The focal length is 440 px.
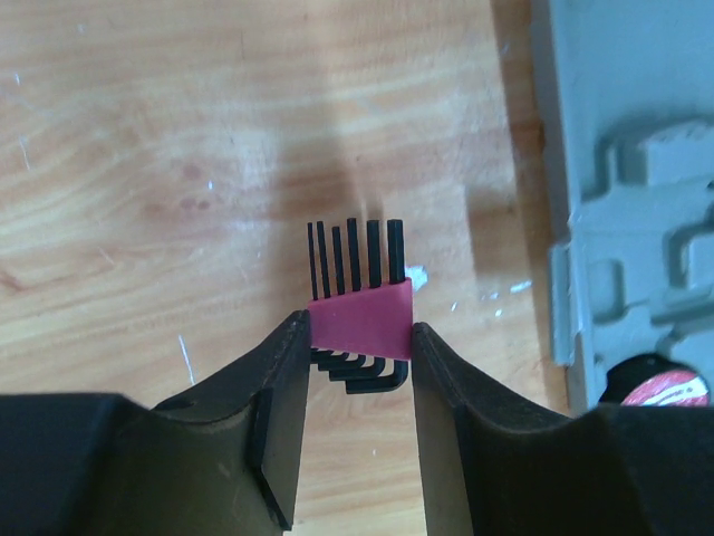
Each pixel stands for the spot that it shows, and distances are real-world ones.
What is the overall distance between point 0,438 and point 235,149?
12.3 centimetres

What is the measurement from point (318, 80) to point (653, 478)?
13.5 centimetres

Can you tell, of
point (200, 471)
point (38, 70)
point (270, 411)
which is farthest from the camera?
point (38, 70)

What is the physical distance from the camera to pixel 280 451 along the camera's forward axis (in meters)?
0.090

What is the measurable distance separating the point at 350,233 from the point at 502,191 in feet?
0.183

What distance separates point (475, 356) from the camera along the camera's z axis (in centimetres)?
17.7

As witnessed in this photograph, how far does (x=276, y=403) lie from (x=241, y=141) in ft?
0.302

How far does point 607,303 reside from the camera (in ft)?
0.528

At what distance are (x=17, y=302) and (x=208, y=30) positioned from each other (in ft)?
0.387

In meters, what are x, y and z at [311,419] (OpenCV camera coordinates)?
(-0.022, 0.062, 0.183)

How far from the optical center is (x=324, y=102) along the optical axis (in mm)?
139

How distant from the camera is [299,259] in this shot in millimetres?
157

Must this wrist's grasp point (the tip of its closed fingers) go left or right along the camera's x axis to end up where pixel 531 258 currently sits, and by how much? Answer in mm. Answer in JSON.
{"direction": "right", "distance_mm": 64}

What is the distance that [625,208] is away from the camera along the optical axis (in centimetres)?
14.7

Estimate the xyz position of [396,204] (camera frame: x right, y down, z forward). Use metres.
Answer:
(0.011, -0.023, 0.153)

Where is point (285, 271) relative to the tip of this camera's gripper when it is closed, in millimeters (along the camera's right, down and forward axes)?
(-28, -19, 9)

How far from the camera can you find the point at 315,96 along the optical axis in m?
0.138

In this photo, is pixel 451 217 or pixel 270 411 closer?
pixel 270 411

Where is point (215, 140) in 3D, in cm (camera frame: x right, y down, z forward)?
(-4.8, -4.3, 14.1)

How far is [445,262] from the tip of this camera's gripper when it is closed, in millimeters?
40

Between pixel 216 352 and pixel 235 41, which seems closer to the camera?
pixel 235 41

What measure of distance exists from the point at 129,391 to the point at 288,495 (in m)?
0.104

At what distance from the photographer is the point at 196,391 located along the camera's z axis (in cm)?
8.1

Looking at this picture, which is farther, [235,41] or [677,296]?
[677,296]

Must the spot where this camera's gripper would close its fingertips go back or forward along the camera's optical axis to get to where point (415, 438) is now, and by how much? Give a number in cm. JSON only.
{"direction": "forward", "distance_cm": 4.1}

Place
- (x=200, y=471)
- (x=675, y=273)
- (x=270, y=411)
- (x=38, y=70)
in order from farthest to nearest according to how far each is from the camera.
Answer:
(x=675, y=273) → (x=38, y=70) → (x=270, y=411) → (x=200, y=471)

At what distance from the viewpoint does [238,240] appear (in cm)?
15.4
